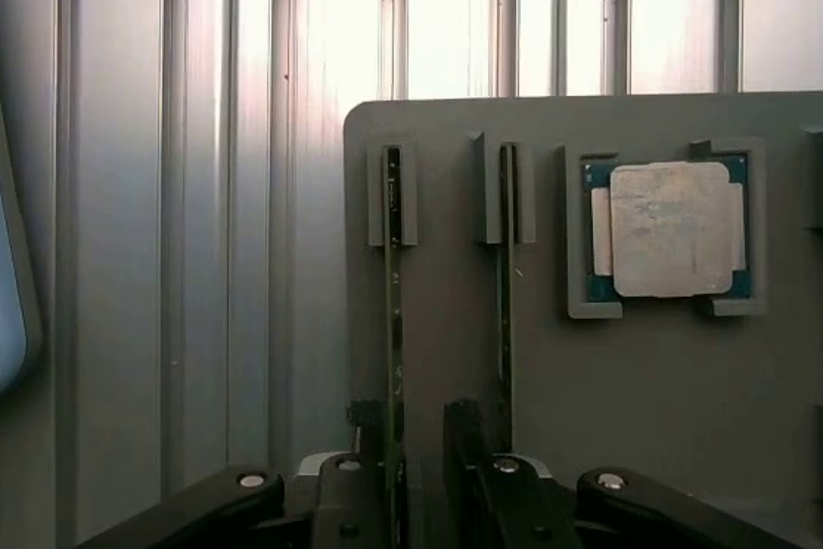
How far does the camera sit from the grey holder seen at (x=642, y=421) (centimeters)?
19.9 cm
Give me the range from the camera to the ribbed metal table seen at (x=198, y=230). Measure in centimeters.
21.1 cm
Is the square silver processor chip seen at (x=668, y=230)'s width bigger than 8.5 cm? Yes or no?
no
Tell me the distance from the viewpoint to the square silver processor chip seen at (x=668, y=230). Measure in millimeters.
186 mm
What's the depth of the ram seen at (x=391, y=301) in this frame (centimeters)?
17.9 cm
